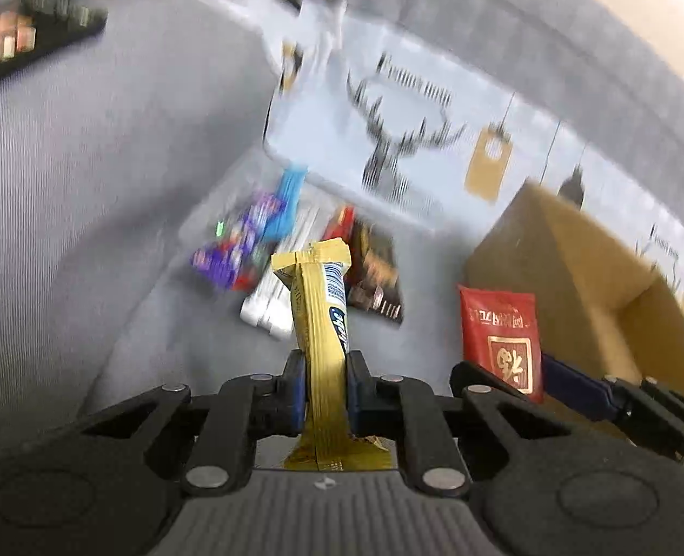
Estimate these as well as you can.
Question: i need the depth for the surface at [584, 234]
Answer in cm. No need to be exact. Digits only.
Answer: 43

Question: how far is it the surface at [11, 260] to the surface at [503, 32]
Answer in cm. No need to be exact. Digits only.
Answer: 67

Question: depth of the surface at [327, 72]
Answer in cm. No need to be exact. Digits only.
Answer: 53

Question: depth of the surface at [11, 260]
Answer in cm. No need to be exact. Digits only.
Answer: 11

Question: Does the surface at [489, 194] sit beyond the 25 centimeters mark from the camera? Yes or no?
Answer: Yes.

